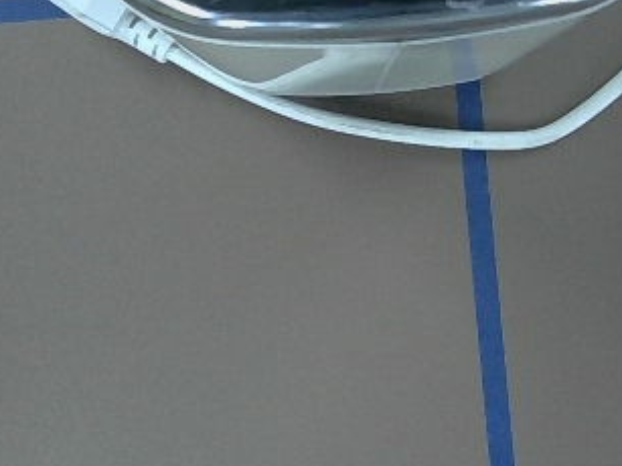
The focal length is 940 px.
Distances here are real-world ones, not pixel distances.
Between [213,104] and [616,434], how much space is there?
214mm

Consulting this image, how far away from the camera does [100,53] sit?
0.390 m

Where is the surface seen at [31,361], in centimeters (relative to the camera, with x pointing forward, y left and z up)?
(39.9, 11.5, -5.2)

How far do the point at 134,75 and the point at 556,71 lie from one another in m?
0.175

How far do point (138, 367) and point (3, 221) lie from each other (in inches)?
3.25

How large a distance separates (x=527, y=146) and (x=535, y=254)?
44 mm

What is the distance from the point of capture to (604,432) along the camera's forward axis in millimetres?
390

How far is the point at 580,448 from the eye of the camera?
39.1cm

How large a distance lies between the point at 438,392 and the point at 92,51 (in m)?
0.201

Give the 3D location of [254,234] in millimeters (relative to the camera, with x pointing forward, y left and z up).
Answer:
(391, 23, 0)

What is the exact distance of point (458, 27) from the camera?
20.5 cm

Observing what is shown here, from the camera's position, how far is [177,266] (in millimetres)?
394

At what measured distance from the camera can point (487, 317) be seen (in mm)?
389

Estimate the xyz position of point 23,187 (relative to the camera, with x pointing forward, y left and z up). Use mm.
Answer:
(395, 119, 19)

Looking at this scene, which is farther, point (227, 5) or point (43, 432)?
point (43, 432)

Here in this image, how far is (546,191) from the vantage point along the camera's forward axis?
0.385m

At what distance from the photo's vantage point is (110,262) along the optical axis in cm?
39.5

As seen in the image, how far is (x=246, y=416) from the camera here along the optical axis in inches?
15.60

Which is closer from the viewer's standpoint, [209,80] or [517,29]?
[517,29]

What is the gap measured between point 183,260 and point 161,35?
0.093m

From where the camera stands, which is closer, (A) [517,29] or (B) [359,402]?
(A) [517,29]
